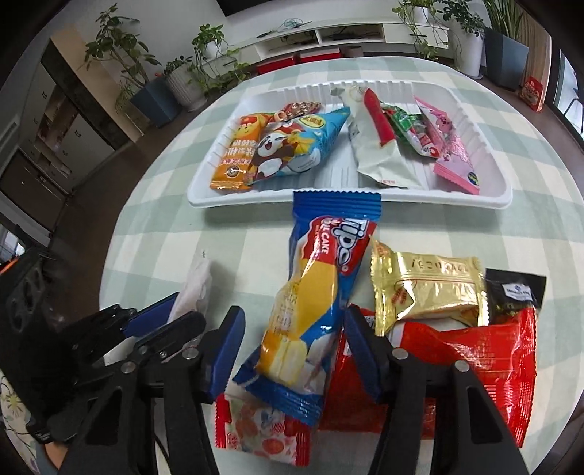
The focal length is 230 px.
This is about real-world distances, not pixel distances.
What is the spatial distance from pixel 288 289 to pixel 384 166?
97 mm

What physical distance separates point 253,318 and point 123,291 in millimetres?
187

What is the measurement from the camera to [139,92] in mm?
1347

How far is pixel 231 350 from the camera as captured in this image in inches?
3.63

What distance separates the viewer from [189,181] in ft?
0.825

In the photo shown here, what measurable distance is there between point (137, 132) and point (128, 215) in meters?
2.801

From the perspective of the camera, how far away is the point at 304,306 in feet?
0.363

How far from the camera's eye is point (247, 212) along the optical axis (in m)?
0.194

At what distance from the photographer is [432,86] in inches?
6.77

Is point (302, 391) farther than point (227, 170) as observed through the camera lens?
No

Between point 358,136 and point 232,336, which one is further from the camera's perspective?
point 358,136

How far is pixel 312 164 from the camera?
0.160 meters

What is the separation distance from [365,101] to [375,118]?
3.6 cm

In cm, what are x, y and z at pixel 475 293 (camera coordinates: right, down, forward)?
(10.3, 2.2, 9.3)

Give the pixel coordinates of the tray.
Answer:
(493, 199)

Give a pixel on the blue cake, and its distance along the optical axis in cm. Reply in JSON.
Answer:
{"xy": [313, 293], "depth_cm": 11.2}

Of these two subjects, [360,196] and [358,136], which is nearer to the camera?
[360,196]

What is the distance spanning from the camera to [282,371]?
0.105 meters

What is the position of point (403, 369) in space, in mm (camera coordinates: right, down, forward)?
(38, 40, 62)
